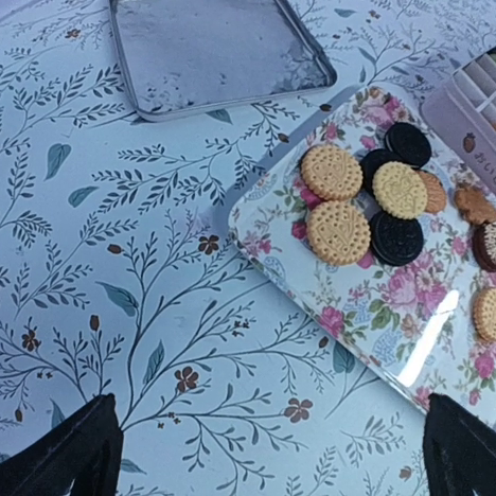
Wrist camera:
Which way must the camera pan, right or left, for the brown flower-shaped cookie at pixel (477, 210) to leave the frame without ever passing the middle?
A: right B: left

B: left

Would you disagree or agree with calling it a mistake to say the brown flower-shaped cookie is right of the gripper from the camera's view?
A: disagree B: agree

A: disagree

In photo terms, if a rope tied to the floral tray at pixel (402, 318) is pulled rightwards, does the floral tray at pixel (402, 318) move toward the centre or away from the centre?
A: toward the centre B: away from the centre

B: away from the centre

